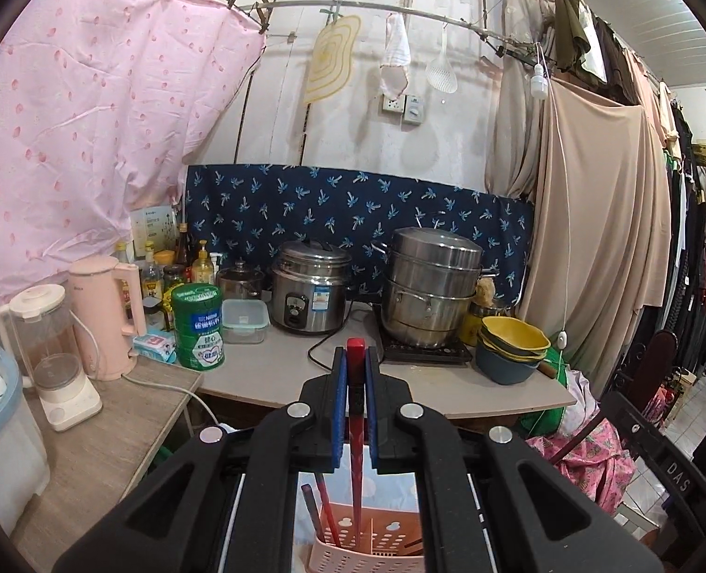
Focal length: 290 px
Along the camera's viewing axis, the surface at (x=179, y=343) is 57.3 centimetres out.
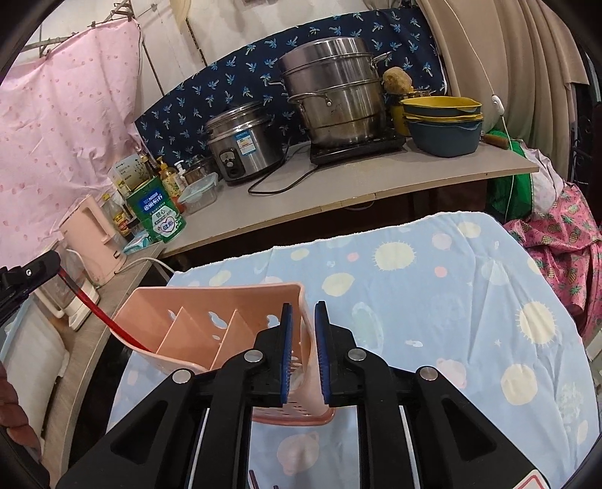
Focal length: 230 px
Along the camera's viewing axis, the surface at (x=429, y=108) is 40.6 centimetres out.
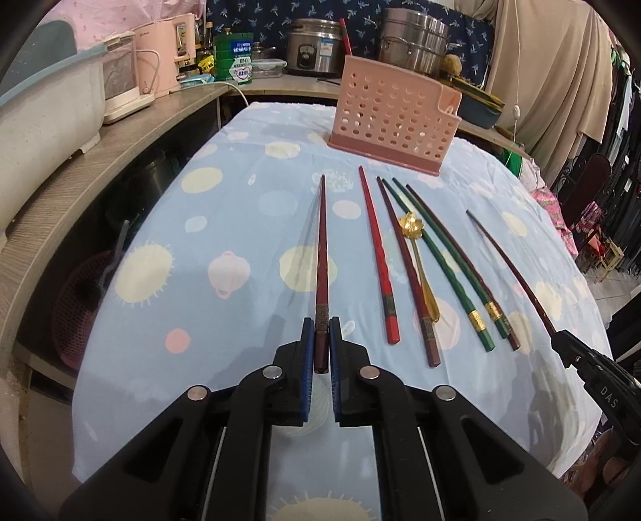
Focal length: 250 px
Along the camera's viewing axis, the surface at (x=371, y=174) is 30.4 centimetres out.
